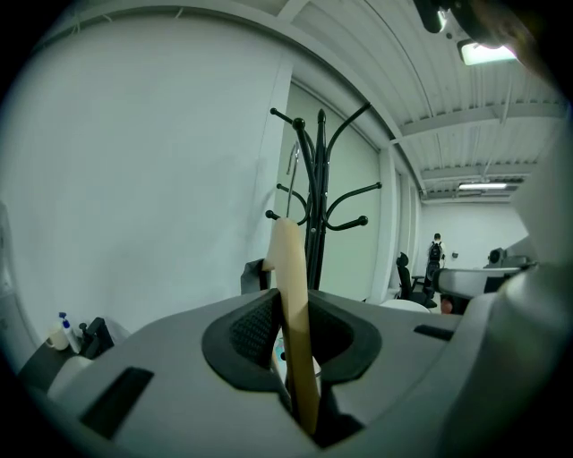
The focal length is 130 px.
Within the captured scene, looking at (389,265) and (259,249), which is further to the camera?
(389,265)

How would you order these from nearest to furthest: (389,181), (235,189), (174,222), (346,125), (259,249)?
(346,125)
(174,222)
(235,189)
(259,249)
(389,181)

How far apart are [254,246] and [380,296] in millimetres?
1869

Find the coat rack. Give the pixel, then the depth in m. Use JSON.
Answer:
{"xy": [317, 201], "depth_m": 0.335}

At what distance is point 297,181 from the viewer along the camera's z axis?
816 mm

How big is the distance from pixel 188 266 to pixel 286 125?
3.098ft

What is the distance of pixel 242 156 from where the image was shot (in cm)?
49.1

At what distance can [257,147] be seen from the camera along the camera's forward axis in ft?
1.709

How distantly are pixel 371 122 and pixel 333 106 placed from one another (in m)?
0.500

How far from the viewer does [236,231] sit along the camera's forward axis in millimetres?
498

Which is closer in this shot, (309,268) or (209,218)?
(309,268)

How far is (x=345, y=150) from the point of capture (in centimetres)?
111.2

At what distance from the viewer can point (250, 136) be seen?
0.499 metres

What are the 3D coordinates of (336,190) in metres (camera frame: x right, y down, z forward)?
(0.394, -0.302, 1.036)

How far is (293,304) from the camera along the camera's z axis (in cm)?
8.6

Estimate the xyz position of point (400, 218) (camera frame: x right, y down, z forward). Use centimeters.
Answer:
(211.4, -16.1, 209.0)

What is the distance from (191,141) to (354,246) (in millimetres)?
1393

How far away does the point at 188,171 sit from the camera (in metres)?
0.392
